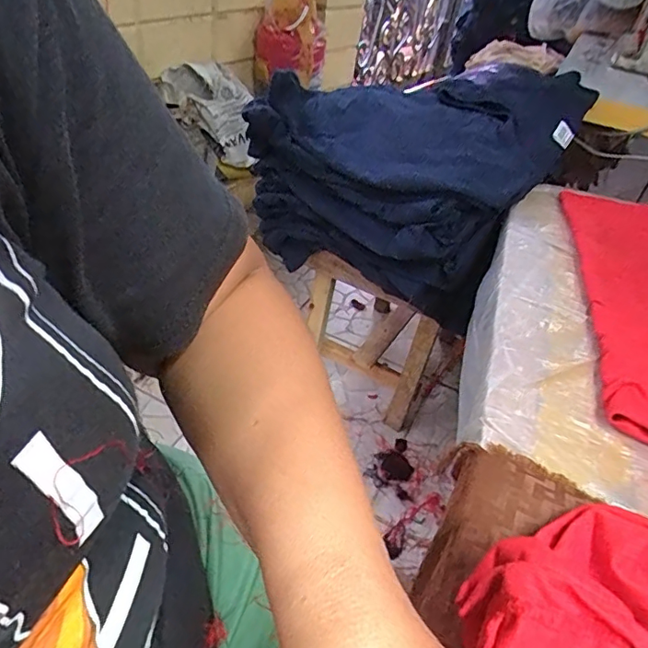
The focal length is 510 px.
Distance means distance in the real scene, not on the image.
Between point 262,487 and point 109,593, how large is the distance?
0.084 meters

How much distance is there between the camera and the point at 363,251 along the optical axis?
2.704 feet

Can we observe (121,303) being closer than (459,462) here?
Yes

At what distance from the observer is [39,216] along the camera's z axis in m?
0.166

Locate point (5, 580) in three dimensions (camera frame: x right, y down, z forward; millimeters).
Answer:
(-89, 72, 144)

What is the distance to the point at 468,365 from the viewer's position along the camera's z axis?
663mm

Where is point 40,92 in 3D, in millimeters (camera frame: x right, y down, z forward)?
(-84, -69, 152)

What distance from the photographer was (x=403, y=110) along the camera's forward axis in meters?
0.875

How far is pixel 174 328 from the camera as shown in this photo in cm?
22.8

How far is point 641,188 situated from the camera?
1.385m

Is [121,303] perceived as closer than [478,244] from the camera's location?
Yes

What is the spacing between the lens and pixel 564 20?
1140mm

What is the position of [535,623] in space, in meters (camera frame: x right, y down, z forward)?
(0.093, 0.132, 0.226)

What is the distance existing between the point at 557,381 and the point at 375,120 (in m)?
0.604

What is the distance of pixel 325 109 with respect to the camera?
89.3 centimetres

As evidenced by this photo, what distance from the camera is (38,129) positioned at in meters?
0.155

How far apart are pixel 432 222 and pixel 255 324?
21.09 inches

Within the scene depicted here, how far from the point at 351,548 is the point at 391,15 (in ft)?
9.301

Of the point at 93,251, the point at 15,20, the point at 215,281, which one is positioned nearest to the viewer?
the point at 15,20

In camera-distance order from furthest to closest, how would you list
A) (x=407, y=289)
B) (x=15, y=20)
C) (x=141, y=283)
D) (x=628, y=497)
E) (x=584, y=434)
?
(x=407, y=289) → (x=584, y=434) → (x=628, y=497) → (x=141, y=283) → (x=15, y=20)

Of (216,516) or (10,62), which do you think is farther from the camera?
(216,516)

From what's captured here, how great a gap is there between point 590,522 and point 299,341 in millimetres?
200

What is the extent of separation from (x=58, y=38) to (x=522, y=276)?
1.627 feet
